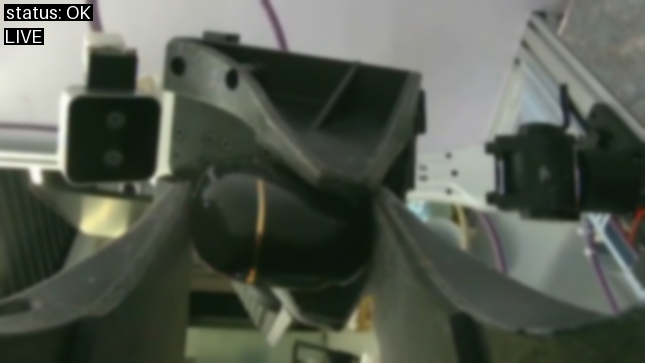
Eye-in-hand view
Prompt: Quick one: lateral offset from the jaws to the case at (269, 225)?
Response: Left by 0.4 cm

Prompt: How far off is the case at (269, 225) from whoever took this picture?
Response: 12.7 cm

